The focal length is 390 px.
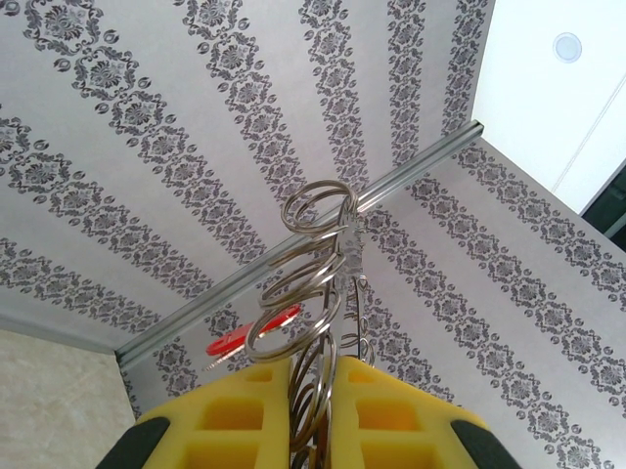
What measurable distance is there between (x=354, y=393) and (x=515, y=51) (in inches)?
33.54

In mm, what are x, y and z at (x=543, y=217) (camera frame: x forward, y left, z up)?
(783, -487, 42)

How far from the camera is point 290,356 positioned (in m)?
0.085

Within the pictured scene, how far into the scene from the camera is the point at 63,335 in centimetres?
66.2

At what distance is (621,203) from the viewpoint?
6.867 feet

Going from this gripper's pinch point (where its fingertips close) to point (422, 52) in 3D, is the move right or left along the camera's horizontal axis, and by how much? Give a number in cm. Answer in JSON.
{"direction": "right", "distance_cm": 19.6}

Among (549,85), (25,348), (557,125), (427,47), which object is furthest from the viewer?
(557,125)

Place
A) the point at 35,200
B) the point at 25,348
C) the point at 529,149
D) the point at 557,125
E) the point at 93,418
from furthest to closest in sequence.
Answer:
the point at 529,149
the point at 557,125
the point at 93,418
the point at 25,348
the point at 35,200

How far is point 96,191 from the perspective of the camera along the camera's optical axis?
51.3cm

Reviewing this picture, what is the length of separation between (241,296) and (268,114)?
0.428 metres

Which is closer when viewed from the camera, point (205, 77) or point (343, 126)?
point (205, 77)

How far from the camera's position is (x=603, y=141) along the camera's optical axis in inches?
28.52

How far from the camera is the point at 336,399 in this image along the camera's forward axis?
7.0 cm

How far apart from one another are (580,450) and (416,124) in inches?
25.27

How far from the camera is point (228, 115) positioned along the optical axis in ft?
1.761

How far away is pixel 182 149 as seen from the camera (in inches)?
21.18

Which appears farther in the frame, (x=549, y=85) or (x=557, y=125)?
(x=557, y=125)

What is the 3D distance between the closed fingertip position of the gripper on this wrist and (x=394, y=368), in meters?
0.683

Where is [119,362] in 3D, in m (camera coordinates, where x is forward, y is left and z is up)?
(0.816, 0.399, -0.268)

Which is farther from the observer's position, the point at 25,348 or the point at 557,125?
the point at 557,125

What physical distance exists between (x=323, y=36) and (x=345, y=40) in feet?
0.138

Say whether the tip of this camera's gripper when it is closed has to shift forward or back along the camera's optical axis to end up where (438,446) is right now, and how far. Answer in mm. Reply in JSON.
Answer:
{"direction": "back", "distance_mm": 37}

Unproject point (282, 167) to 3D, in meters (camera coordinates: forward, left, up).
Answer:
(0.677, 0.043, 0.123)

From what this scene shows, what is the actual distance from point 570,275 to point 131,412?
86.2cm

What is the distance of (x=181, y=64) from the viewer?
44.8 cm

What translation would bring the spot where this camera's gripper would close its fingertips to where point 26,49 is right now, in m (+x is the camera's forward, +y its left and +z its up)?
(0.265, 0.264, 0.212)

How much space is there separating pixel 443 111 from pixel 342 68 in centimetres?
33.2
